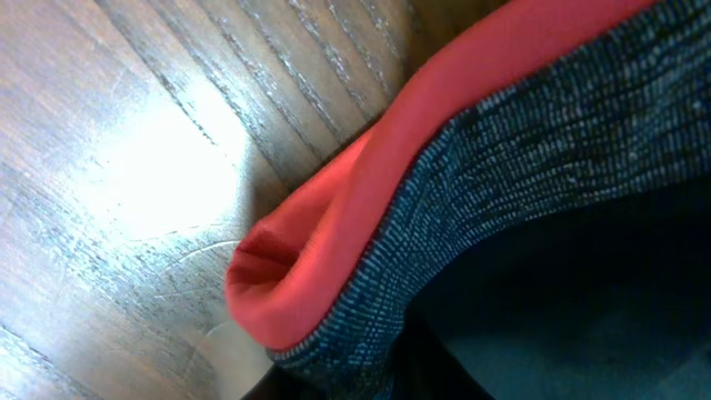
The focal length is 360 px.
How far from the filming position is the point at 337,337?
0.212 ft

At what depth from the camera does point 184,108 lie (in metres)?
0.075

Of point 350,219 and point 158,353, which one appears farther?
point 158,353

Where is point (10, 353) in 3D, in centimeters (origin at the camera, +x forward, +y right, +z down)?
(9.0, -8.8, 3.8)

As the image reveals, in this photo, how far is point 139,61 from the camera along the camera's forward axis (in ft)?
0.232

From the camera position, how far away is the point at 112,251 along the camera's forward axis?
85 millimetres

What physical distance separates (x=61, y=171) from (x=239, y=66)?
0.045 m

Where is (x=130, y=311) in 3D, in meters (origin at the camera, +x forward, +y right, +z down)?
(0.091, -0.058, 0.028)

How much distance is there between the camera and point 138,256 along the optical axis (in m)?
0.086

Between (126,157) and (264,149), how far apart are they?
0.097 ft

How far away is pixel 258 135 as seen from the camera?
0.256 feet

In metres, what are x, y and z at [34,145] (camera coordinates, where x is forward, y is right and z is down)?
(0.074, -0.067, -0.012)

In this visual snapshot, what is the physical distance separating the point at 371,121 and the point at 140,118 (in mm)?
49

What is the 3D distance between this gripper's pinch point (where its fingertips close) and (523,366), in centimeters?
5.2

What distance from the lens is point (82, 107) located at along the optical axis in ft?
0.238

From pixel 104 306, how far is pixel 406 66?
0.304 ft

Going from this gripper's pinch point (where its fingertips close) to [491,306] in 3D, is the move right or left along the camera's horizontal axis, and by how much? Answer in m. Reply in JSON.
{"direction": "right", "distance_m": 0.036}

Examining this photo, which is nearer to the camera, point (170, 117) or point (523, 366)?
point (170, 117)

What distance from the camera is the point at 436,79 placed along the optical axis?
62 millimetres

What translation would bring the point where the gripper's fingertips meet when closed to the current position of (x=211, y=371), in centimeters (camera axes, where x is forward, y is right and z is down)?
(0.4, -4.0, 1.4)

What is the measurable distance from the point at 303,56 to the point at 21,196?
2.68 inches

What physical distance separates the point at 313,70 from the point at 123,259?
0.063 m

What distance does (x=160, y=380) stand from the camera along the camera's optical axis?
0.098m
